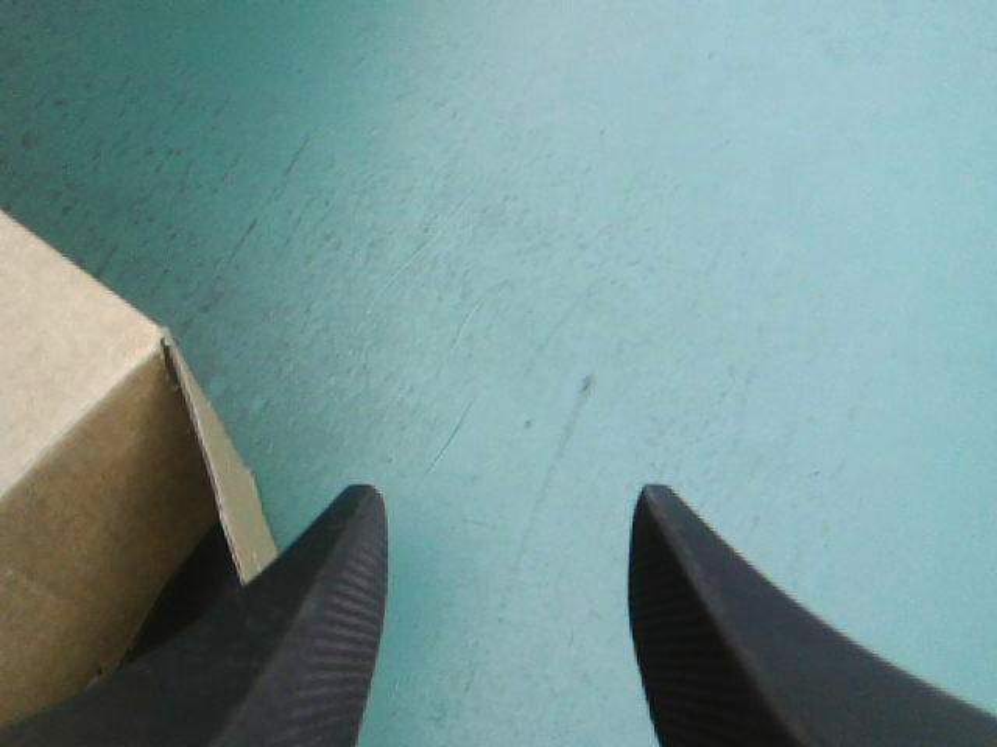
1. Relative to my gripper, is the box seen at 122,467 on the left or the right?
The box seen at 122,467 lies to the gripper's left.
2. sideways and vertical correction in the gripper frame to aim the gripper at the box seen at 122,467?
The sideways and vertical offset from the gripper's axis to the box seen at 122,467 is 3.9 inches to the left and 1.2 inches down.
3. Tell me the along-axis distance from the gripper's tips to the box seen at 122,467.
The approach-axis offset between the TCP and the box seen at 122,467 is 3.0 inches.
